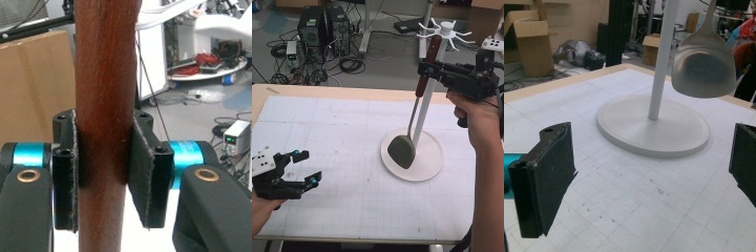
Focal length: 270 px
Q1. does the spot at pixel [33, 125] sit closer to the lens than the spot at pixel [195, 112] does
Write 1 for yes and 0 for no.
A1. 1

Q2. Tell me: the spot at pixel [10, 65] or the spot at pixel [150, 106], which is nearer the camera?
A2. spot at pixel [10, 65]

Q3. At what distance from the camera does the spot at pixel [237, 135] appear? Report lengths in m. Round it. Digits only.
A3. 1.8

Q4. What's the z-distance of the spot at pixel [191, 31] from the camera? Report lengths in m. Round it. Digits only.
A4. 3.1

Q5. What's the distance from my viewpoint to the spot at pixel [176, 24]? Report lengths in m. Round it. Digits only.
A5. 3.1

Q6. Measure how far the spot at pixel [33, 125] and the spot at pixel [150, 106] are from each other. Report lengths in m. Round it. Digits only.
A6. 1.2

